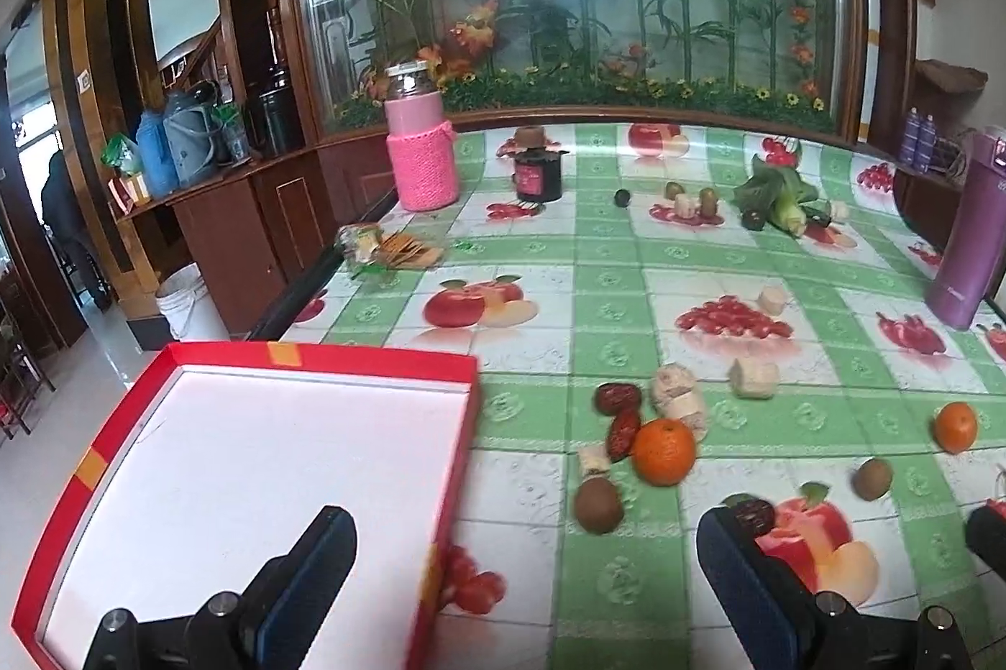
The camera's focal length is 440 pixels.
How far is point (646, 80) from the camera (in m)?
1.077
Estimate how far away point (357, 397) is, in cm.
26.0
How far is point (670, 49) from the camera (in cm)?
101.1
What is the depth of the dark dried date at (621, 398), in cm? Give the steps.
True size ≈ 2.7 cm
Opposite edges: (594, 398), (641, 398)
Size in the image = 641 - 594 = 47 px
Distance from the camera = focal length × true size / size in the image = 440 × 2.7 / 47 = 25.3 cm
